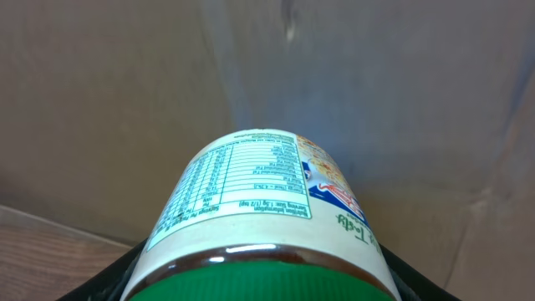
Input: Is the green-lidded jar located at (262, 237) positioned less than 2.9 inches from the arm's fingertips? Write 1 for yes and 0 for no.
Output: 1
